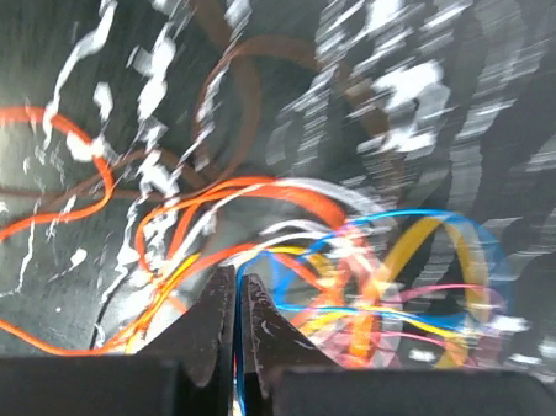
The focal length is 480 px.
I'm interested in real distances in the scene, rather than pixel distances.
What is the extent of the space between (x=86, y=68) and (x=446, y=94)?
0.549ft

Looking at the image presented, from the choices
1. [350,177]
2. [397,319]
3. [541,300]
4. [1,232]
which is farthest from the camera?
[541,300]

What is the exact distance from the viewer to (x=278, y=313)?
11.1 cm

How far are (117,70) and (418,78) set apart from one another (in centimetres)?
13.9

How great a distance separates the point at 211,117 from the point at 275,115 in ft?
0.096

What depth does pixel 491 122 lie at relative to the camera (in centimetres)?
25.2

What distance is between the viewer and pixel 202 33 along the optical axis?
0.203 metres

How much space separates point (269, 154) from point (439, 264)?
112 millimetres

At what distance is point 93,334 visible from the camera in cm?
21.5

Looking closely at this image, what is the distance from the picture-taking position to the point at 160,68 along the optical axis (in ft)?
0.658

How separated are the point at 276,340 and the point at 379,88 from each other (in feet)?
0.544

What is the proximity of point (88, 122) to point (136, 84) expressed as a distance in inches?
1.01

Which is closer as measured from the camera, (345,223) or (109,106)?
(109,106)

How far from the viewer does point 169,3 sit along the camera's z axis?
19.7 centimetres

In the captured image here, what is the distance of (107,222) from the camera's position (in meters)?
0.207

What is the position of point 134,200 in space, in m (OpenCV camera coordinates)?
(-0.063, -0.004, 0.208)

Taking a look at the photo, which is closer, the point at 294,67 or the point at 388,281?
the point at 294,67

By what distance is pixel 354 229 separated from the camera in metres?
0.242

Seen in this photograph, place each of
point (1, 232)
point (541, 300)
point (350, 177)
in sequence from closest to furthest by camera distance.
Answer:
point (1, 232) < point (350, 177) < point (541, 300)

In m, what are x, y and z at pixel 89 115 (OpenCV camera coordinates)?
(-0.078, -0.039, 0.196)

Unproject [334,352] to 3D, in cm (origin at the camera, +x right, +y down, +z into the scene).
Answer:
(1.0, 2.7, 8.9)

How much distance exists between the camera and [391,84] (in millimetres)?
232

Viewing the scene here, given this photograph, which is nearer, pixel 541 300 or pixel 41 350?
pixel 41 350
